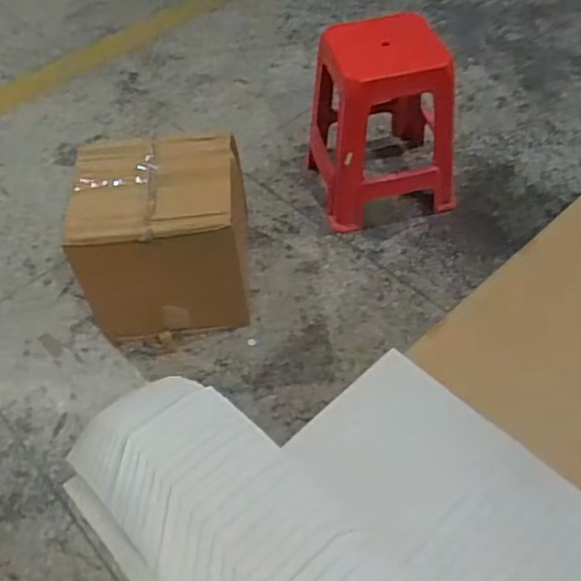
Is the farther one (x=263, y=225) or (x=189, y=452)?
(x=263, y=225)

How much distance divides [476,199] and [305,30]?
103.6 centimetres

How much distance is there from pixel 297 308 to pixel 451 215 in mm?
537

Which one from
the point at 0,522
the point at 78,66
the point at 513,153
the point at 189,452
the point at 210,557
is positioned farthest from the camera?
the point at 78,66

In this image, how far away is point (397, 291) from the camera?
1638mm

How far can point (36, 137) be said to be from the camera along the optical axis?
208.0 centimetres

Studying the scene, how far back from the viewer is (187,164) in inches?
58.28

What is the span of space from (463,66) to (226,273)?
1.274 meters

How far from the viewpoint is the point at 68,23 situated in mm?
2452

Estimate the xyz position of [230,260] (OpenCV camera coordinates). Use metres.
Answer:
(-0.134, -0.068, 1.440)

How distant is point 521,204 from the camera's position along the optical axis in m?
1.757

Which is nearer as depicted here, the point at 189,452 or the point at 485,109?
the point at 189,452

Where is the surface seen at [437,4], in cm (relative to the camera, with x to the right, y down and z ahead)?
(58.2, -113.7, 253.5)

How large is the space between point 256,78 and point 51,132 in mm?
720

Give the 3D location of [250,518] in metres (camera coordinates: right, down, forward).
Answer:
(-0.038, 0.217, 0.607)

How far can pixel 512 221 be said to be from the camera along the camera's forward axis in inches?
70.09

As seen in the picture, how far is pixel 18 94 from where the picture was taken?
2252 millimetres

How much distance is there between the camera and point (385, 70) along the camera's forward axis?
1493 mm

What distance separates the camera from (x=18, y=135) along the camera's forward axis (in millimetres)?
2093

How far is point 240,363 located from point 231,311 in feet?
0.418

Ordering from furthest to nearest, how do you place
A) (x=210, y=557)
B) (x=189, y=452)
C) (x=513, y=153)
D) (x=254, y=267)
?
1. (x=513, y=153)
2. (x=254, y=267)
3. (x=189, y=452)
4. (x=210, y=557)

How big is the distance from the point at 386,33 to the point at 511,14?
3.664 feet

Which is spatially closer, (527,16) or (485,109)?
(485,109)
